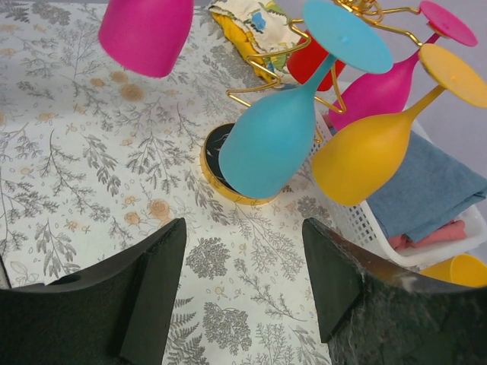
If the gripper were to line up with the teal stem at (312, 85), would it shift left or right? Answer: Right
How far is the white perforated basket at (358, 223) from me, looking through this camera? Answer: 450 millimeters
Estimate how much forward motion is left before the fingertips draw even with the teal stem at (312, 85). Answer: 134 millimeters
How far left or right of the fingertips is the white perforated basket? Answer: Right: 169 millimeters
